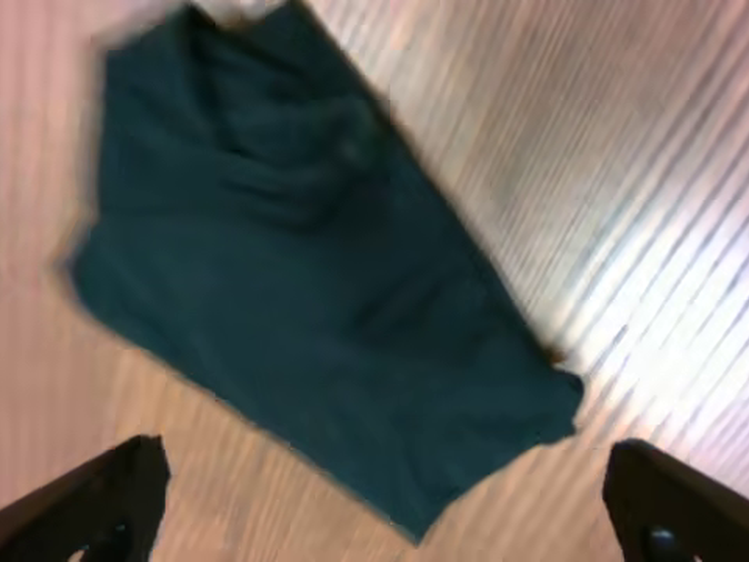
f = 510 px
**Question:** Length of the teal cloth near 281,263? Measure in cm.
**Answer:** About 24.4cm

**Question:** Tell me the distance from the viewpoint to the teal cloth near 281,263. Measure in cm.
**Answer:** About 20.9cm

